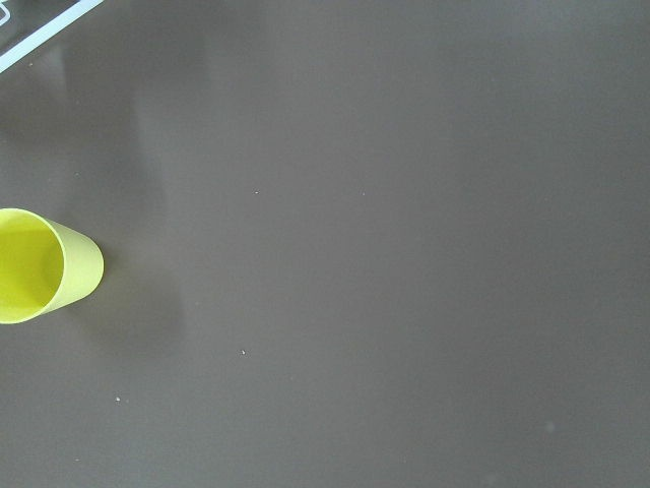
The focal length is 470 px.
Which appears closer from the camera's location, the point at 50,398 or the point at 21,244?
the point at 21,244

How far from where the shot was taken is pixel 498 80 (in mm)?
407

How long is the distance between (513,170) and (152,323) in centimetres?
32.9

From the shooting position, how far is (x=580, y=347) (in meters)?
0.40

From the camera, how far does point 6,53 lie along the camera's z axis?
0.39m

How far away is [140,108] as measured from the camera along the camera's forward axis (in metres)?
0.40

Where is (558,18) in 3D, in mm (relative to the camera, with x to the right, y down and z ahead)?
(203, -199, 412)

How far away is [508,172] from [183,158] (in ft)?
0.90

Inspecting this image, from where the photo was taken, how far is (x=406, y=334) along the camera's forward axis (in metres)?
0.40

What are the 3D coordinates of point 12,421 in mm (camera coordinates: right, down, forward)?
(-254, 142, 381)

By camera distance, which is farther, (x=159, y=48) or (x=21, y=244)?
(x=159, y=48)

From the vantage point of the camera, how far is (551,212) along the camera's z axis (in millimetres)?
404

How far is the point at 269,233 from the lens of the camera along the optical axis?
395 millimetres

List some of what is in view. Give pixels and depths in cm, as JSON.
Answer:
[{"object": "yellow cup", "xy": [41, 266], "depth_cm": 38.1}]

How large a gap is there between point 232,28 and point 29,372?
0.33m

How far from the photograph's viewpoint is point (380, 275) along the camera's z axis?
0.40m

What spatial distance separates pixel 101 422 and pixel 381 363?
0.767 ft
